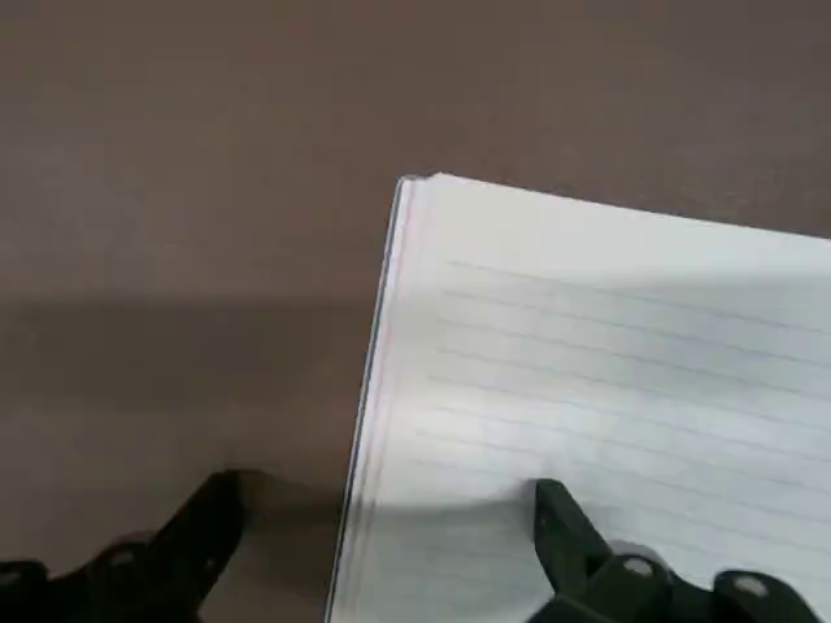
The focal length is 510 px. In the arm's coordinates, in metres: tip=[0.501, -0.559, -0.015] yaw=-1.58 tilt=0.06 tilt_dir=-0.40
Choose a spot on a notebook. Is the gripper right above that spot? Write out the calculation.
Notebook: at (636, 357)
Where the gripper would land: (391, 481)
Offset right in the picture ≈ 0.067 m
Offset up in the picture ≈ 0.042 m
Picture right, in the arm's axes = (cos(yaw), sin(yaw)) = (cos(-1.58), sin(-1.58)) = (-0.009, -1.000)
Picture up, in the arm's axes = (-sin(yaw), cos(yaw)) = (1.000, -0.009)
Move = offset right × picture right + offset up × picture up = 0.067 × (-0.009, -1.000) + 0.042 × (1.000, -0.009) = (0.041, -0.067) m
Goal = tip + move = (0.501, -0.559) + (0.041, -0.067) = (0.542, -0.626) m
Length of the move = √(0.041² + (-0.067)²) = 0.079 m
Lined up (within 0.02 m)? 0.079 ≥ 0.02, so no
